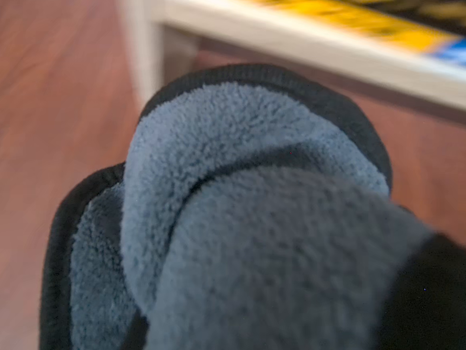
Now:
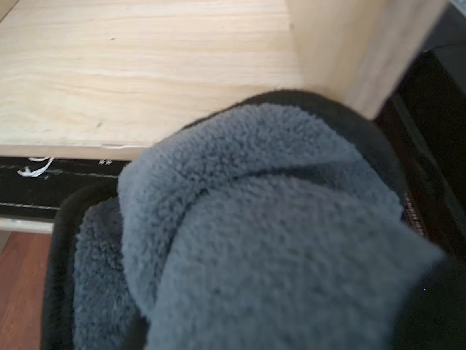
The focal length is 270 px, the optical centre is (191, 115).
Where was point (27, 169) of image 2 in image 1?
out of view
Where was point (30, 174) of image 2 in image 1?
out of view
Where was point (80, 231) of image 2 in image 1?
on the gripper
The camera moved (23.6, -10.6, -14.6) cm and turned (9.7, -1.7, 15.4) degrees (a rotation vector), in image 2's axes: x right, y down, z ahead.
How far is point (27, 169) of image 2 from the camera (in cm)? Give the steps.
In image 1: out of view, so can't triangulate
Depth ≈ 22.8 cm
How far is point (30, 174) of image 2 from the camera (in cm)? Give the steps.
In image 1: out of view, so can't triangulate
Depth ≈ 22.5 cm
